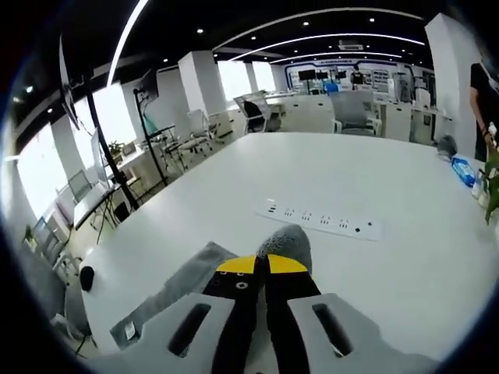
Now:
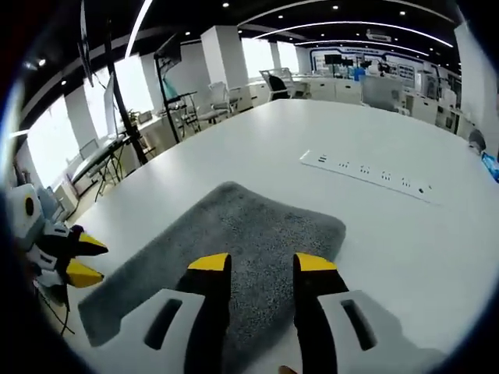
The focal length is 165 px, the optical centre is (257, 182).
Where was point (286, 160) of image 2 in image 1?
[245, 211]
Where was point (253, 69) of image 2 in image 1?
[230, 92]
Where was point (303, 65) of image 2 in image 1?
[279, 82]
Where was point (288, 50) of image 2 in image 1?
[263, 69]
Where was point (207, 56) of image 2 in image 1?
[185, 83]
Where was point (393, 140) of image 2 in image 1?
[346, 175]
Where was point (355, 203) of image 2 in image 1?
hidden
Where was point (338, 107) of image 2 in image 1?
[302, 139]
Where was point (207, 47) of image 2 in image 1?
[185, 74]
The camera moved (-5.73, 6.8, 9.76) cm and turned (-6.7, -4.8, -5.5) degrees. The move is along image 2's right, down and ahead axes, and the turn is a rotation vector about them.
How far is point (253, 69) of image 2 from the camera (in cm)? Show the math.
In image 1: (230, 92)
Lens distortion: too large to triangulate
Depth by eye ≈ 433.3 cm
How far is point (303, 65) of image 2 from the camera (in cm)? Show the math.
In image 1: (279, 82)
Lens distortion: too large to triangulate
Depth by eye ≈ 539.0 cm
